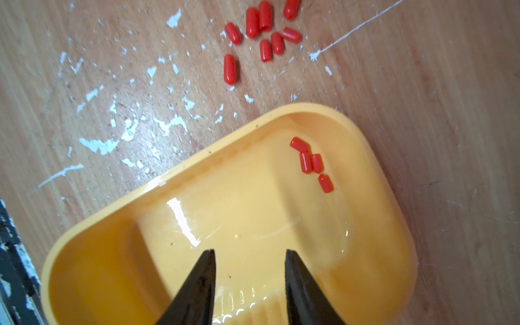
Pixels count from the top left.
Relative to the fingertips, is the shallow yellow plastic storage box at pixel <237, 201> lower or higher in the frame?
higher
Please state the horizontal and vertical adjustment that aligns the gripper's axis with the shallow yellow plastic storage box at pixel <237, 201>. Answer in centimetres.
2 centimetres left, then 3 centimetres down
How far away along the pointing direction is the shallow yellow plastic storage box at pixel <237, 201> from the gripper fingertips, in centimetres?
9 centimetres
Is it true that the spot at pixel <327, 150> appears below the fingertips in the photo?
no
